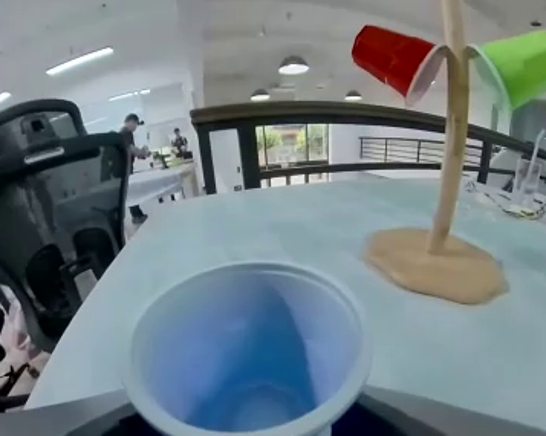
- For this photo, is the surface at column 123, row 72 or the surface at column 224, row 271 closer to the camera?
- the surface at column 224, row 271
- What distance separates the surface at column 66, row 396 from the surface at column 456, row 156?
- around 38.6 cm
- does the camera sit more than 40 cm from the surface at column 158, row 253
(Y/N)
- N
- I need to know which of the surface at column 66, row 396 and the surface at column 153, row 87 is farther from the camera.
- the surface at column 153, row 87
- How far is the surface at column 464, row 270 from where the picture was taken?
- around 20.6 cm
